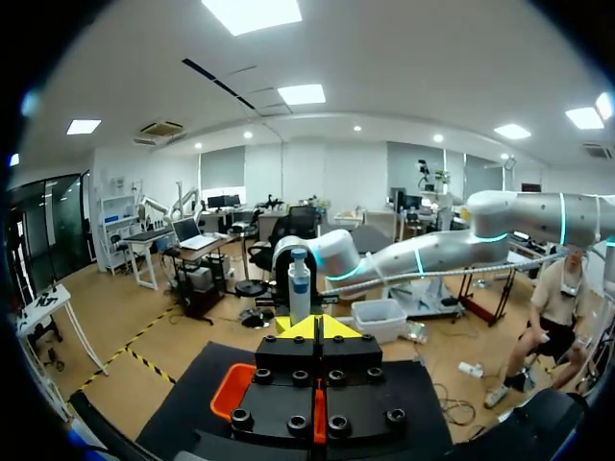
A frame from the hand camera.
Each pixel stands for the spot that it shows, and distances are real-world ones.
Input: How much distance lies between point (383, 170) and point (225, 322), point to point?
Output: Straight line: 4.705 m.
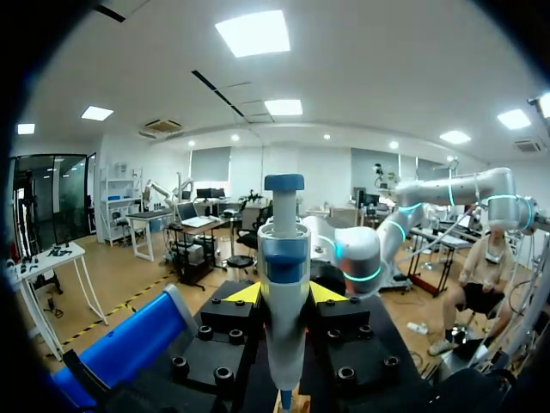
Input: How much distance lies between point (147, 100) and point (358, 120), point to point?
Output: Straight line: 3.784 m.
